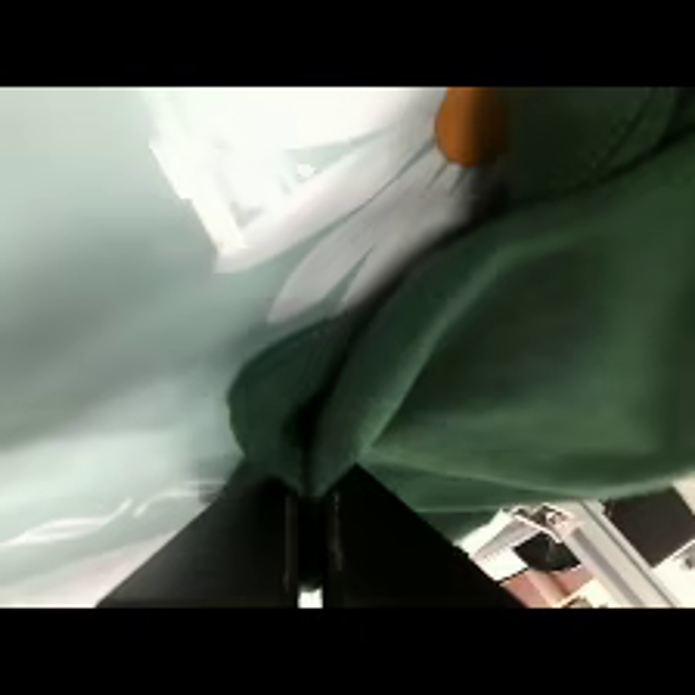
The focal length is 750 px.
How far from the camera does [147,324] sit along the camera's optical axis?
12.4 cm

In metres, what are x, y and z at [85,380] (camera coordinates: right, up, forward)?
(-0.040, -0.003, 0.127)

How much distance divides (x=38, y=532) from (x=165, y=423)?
0.121 feet

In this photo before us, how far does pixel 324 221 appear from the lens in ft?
0.425

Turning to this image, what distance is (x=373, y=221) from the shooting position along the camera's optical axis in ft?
0.451

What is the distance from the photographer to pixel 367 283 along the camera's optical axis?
15.3cm

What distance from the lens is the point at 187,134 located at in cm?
9.9

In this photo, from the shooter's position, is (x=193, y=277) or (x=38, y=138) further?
(x=193, y=277)

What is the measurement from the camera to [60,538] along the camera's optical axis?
6.49 inches

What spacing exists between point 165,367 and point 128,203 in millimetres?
41

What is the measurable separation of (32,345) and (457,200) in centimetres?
8.4

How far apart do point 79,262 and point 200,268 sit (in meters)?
0.021

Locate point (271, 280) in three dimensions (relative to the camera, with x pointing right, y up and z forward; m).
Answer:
(-0.009, 0.014, 0.134)

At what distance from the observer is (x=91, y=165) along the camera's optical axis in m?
0.094

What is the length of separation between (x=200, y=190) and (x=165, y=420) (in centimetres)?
5.9

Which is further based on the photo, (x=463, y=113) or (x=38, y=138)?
(x=463, y=113)

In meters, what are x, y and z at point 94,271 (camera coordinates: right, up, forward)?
(-0.033, 0.013, 0.108)

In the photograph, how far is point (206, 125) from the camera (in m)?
0.099

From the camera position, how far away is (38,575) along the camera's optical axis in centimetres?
17.3

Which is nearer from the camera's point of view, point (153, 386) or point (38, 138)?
point (38, 138)

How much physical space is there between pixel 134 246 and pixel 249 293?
2.9 cm
